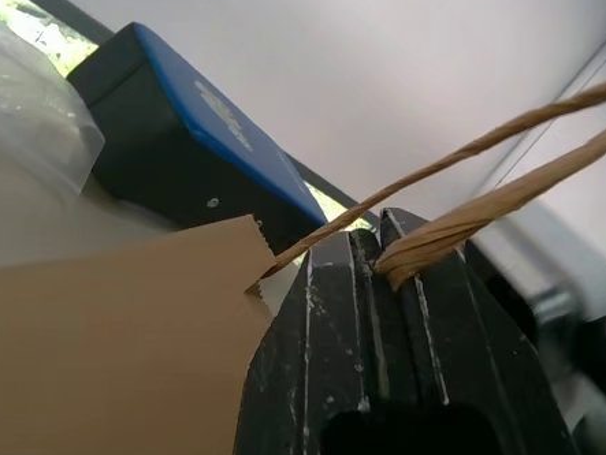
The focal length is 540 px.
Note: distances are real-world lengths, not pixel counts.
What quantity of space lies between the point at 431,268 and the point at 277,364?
0.073ft

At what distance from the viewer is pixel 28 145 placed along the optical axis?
0.479 meters

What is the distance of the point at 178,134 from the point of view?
0.486 meters

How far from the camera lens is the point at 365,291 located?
6.8 centimetres

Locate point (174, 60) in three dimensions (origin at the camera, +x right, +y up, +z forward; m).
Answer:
(-0.139, 0.181, 0.584)

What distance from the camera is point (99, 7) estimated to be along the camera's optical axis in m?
0.765

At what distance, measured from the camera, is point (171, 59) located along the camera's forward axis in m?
0.575

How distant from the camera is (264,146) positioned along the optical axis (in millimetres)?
709

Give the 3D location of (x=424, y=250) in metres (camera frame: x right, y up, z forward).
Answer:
(0.015, -0.003, 0.067)

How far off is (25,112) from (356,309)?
0.478 meters

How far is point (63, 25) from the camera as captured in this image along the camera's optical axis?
0.748 meters

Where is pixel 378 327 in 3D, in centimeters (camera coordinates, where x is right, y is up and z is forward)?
(0.9, -1.2, 6.4)

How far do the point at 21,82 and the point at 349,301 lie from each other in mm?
477

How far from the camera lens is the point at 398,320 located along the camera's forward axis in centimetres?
6.5

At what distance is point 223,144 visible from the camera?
525mm
